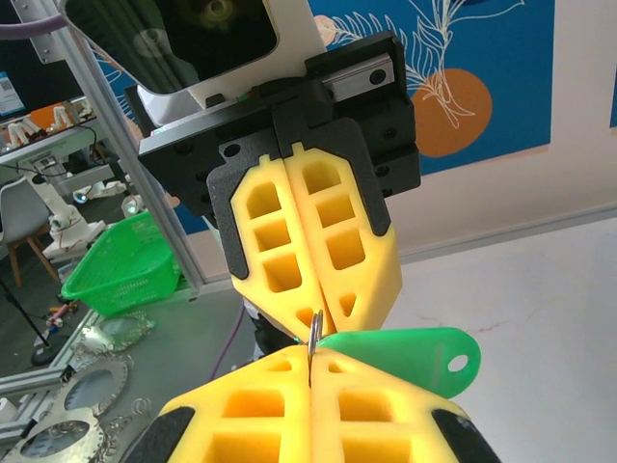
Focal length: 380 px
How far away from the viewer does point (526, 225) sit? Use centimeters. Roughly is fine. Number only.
80
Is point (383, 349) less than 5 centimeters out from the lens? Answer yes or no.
No
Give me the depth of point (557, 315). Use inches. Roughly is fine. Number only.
22
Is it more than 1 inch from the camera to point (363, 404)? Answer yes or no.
Yes
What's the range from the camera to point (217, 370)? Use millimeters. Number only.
642
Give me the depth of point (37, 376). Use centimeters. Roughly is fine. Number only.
73
